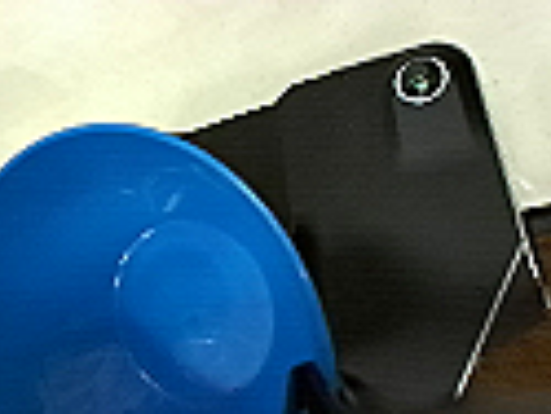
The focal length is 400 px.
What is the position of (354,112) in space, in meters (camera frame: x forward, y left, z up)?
(0.473, -0.093, 0.112)

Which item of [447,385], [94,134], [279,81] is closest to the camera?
[94,134]

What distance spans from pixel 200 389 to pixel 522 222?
338 millimetres

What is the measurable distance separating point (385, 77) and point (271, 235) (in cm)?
38.7

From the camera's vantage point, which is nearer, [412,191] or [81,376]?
[81,376]

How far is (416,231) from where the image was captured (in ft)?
1.34

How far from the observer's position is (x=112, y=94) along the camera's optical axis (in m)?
0.96

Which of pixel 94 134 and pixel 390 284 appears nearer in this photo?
pixel 94 134

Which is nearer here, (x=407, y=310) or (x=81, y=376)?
(x=81, y=376)

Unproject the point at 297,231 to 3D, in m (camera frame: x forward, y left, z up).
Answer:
(0.462, -0.025, -0.028)

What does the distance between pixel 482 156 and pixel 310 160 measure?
0.18m

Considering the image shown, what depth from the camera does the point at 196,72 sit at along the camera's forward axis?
0.87 m

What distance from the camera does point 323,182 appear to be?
1.528ft

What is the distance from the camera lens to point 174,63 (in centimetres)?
88.0

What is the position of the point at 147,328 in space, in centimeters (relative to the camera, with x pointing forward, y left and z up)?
(19.2, 6.2, -5.9)

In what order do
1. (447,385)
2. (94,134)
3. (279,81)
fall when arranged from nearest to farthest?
(94,134)
(447,385)
(279,81)

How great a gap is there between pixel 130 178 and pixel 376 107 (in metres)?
0.36

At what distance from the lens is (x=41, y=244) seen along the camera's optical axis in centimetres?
17.8

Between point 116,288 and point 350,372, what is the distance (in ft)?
0.89

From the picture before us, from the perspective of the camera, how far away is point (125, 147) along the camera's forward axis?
15.6cm

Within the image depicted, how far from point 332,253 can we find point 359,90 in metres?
0.20

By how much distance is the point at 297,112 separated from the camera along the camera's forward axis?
1.645 ft

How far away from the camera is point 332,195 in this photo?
45.8 centimetres
